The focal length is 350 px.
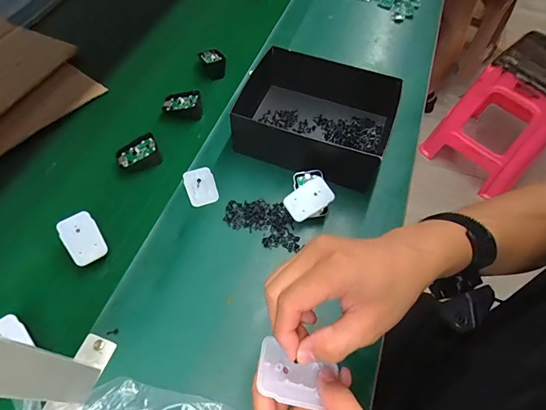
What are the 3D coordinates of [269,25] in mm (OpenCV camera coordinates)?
(-14, -623, 1217)

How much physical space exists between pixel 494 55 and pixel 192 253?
2.357 m

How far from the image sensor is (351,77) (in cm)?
58.9

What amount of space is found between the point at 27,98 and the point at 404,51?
0.746 meters

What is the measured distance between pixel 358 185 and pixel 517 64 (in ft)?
3.538

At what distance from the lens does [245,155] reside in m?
0.579

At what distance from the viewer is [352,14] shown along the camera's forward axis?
85.9 cm

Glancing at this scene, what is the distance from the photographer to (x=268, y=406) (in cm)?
24.4

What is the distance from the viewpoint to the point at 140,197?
54.6cm

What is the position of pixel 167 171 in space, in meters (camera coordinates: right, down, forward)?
(-0.172, -0.054, 0.571)

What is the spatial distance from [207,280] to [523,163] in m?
1.482

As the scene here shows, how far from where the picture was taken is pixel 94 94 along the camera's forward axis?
0.646 metres

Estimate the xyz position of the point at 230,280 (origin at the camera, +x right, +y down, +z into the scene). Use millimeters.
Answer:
(-57, 100, 466)

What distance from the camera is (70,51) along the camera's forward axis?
69.5cm

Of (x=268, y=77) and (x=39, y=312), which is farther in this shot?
(x=268, y=77)

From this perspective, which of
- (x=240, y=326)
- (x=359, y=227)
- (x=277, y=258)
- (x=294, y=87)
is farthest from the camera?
(x=294, y=87)

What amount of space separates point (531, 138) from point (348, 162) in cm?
123.2

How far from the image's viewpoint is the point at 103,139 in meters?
0.602

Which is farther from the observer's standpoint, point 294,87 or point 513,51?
point 513,51

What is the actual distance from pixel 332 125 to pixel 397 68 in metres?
0.259

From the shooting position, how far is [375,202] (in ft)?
1.822

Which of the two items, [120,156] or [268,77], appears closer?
[120,156]

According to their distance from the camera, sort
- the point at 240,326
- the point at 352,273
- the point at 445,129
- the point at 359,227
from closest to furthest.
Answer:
1. the point at 352,273
2. the point at 240,326
3. the point at 359,227
4. the point at 445,129
